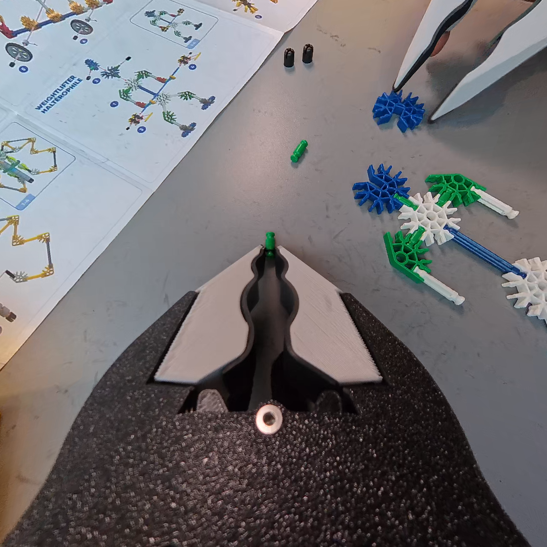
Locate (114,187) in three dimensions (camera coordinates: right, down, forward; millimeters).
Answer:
(-118, -64, 170)

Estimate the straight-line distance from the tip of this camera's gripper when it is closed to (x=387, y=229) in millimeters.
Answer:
81

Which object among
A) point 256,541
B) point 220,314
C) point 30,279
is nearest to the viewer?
point 256,541

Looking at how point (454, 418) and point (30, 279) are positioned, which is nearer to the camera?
point (454, 418)

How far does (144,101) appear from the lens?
0.632 ft

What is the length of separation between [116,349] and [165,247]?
70mm

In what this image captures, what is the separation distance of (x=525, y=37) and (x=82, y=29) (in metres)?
0.344

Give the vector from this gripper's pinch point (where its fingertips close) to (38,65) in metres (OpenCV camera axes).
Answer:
(-0.204, -0.166, 0.047)

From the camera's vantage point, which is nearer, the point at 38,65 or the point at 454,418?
the point at 454,418

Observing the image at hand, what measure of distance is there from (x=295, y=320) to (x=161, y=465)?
0.173 feet

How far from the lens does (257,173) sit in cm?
17.3

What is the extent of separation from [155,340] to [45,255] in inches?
5.70

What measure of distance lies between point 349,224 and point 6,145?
0.270 m

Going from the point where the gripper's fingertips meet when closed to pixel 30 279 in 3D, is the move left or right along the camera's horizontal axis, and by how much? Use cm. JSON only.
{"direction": "left", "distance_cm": 16.0}

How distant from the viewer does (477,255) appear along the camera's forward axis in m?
0.150

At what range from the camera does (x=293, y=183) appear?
0.170 m

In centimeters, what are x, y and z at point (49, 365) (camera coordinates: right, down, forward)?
(-13.4, 5.5, 13.7)

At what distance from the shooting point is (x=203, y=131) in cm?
18.4

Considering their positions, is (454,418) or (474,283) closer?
(454,418)

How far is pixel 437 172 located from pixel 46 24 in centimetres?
35.6

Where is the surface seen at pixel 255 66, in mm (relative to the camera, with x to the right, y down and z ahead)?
(-16, -182, 202)

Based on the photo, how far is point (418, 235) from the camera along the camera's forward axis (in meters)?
0.150

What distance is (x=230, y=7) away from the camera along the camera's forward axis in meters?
0.222

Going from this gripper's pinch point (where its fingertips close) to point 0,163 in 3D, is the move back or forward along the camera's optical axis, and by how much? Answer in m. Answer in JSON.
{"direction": "forward", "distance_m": 0.021}

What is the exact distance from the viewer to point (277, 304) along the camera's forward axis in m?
0.146

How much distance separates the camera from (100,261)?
155 mm

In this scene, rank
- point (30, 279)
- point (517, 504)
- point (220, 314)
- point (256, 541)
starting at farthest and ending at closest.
point (30, 279) > point (517, 504) > point (220, 314) > point (256, 541)
